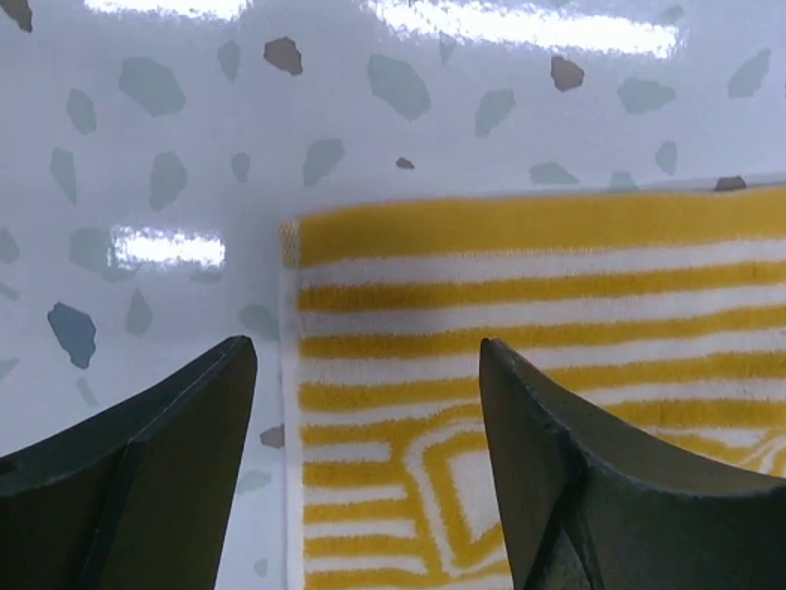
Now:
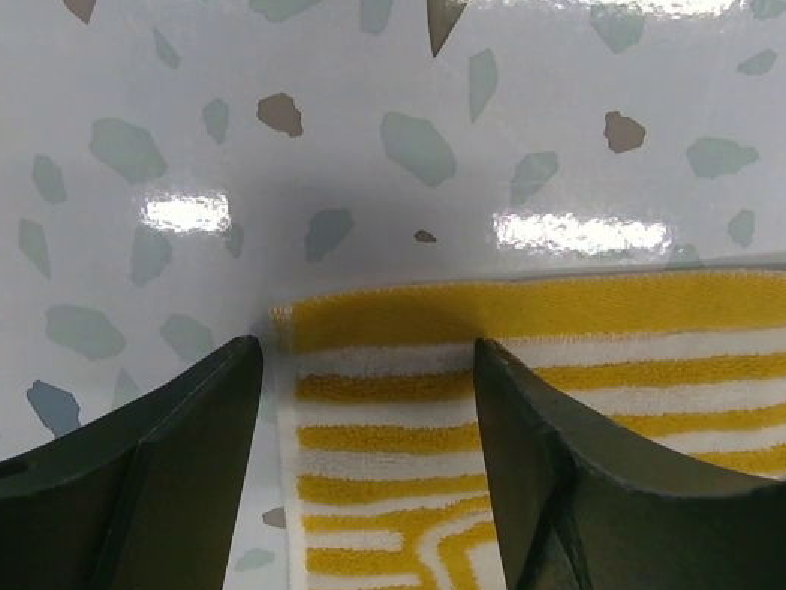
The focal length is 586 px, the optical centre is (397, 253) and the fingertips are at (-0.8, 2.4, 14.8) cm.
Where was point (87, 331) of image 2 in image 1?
[107, 253]
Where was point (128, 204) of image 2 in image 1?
[149, 134]
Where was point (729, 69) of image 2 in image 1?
[648, 22]
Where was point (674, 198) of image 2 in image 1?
[610, 130]
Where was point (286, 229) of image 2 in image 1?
[287, 156]
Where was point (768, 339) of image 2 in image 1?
[699, 254]
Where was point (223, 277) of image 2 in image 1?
[232, 200]
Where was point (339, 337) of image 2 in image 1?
[337, 249]
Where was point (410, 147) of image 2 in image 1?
[392, 85]
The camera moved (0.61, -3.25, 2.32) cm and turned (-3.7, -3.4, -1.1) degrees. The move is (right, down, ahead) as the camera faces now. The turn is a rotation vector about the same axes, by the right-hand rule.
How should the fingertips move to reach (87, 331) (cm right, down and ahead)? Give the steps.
Same point in image 1: (107, 253)
Lens distortion: small
With the camera's turn undone = (107, 253) rotated by (3.7, 3.4, 1.1) degrees = (149, 210)
Parallax in y = 210 - 331 = -121 px
Pixels from centre = 210 - 253 = -43 px
Depth = (focal length * move down - pixels from centre * move ahead) / parallax = (586 * (-3.25) - (-43) * 2.32) / (-121) = (-1904.5 - (-99.76)) / (-121) = -1804.74 / (-121) = 14.9 cm
Right of the camera = (x - centre x) * depth / focal length = (87 - 397) * 14.9 / 586 = -7.9 cm
Down from the camera = (y - centre y) * depth / focal length = (331 - 253) * 14.9 / 586 = 2.0 cm
Offset = (right, down, depth) - fingertips = (-7.9, 2.0, 14.9) - (-0.8, 2.4, 14.8) = (-7.1, -0.4, 0.1) cm
Is that point where the fingertips would close? no
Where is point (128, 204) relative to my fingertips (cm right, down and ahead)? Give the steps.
Same point in image 1: (149, 134)
Lens distortion: small
With the camera's turn undone = (149, 134) rotated by (3.7, 3.4, 1.1) degrees = (188, 93)
Parallax in y = 93 - 204 = -111 px
Pixels from centre = 93 - 253 = -160 px
Depth = (focal length * move down - pixels from centre * move ahead) / parallax = (586 * (-3.25) - (-160) * 2.32) / (-111) = (-1904.5 - (-371.2)) / (-111) = -1533.3 / (-111) = 13.8 cm
Right of the camera = (x - centre x) * depth / focal length = (128 - 397) * 13.8 / 586 = -6.3 cm
Down from the camera = (y - centre y) * depth / focal length = (204 - 253) * 13.8 / 586 = -1.2 cm
Offset = (right, down, depth) - fingertips = (-6.3, -1.2, 13.8) - (-0.8, 2.4, 14.8) = (-5.5, -3.6, -1.0) cm
Is that point where the fingertips would close? no
